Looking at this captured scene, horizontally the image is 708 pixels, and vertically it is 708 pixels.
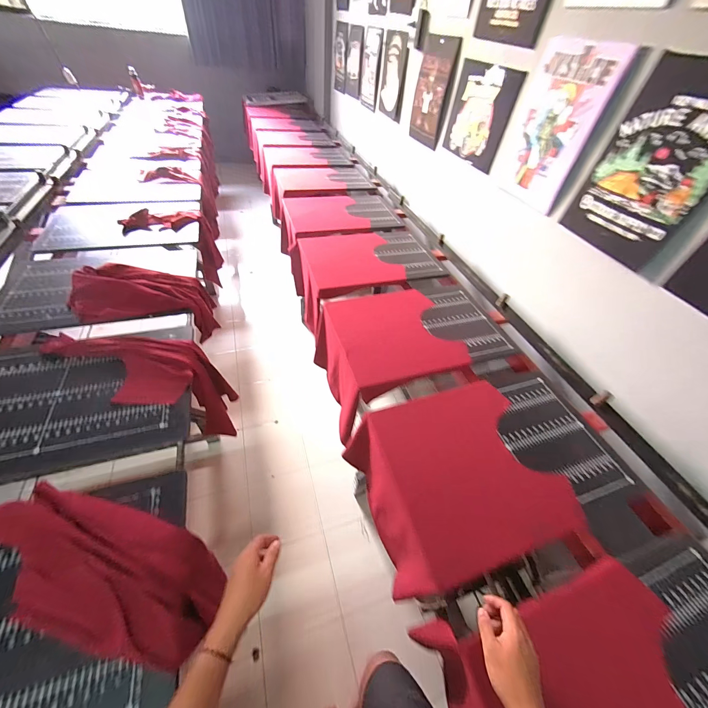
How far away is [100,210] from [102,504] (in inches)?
59.38

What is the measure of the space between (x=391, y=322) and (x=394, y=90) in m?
1.919

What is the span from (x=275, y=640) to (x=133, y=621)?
937 millimetres

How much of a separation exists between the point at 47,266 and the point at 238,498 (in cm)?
132.7

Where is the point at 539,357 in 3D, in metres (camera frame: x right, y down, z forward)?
(0.663, 0.012, 1.064)

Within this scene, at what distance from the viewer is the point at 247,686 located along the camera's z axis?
108.0 cm

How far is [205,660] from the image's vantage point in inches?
14.65

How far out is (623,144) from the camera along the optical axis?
0.830m

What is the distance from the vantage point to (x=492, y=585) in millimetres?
1105

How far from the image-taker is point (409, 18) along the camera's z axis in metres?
1.679

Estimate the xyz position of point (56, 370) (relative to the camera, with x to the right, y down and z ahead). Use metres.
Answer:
(-0.838, 0.048, 0.838)

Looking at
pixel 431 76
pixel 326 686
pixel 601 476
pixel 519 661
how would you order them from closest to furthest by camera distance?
pixel 519 661 → pixel 601 476 → pixel 326 686 → pixel 431 76

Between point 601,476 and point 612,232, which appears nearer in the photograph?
point 601,476

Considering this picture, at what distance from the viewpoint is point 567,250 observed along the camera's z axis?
42.53 inches

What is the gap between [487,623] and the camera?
1.583 ft

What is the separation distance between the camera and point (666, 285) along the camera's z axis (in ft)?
2.662

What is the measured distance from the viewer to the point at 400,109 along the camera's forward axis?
6.522 feet

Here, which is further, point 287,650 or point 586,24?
point 287,650

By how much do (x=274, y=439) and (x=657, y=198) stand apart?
180.4 cm

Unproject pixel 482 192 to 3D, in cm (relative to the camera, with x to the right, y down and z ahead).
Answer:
(60.0, -75.2, 138.8)

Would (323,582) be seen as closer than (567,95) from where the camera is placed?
No

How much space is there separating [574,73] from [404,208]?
106.5cm

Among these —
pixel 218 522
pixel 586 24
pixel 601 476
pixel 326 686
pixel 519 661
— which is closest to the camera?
pixel 519 661
